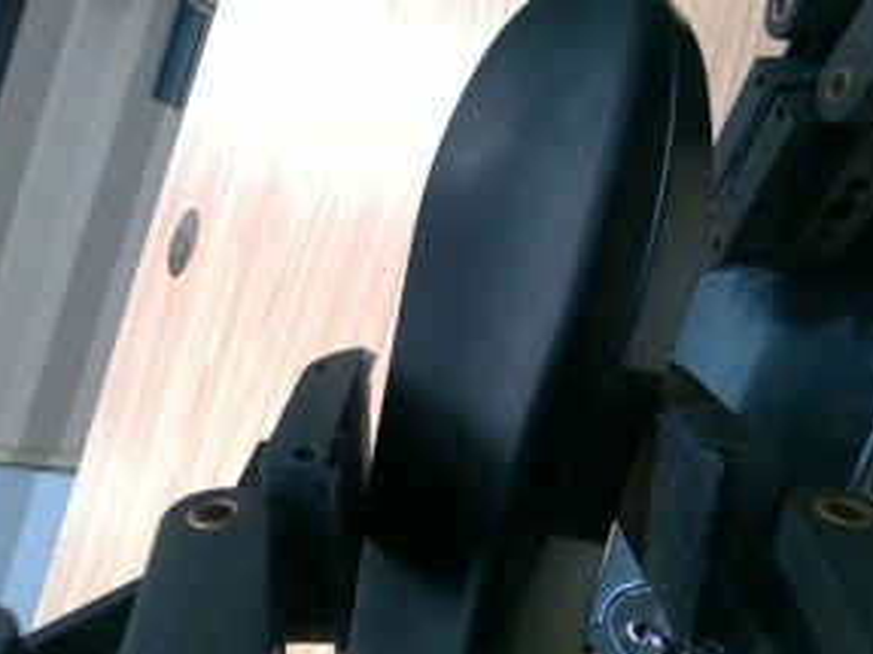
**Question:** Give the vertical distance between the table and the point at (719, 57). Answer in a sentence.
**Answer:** Its height is 0.0 cm.

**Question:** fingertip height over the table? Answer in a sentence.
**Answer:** The drop is 7.5 cm.

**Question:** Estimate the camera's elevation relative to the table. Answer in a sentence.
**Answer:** It's 15.7 cm up.

